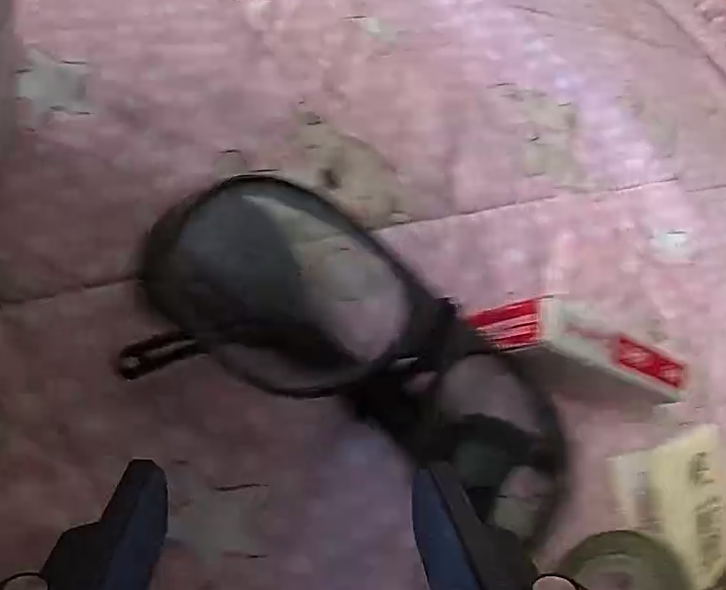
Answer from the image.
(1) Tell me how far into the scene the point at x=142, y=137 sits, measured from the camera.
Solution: 0.157 m
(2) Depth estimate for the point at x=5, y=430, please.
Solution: 0.115 m
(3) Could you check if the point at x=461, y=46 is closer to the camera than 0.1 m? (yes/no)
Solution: No
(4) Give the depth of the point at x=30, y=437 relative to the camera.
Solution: 0.117 m
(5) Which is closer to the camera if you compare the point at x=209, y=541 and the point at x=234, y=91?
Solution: The point at x=209, y=541
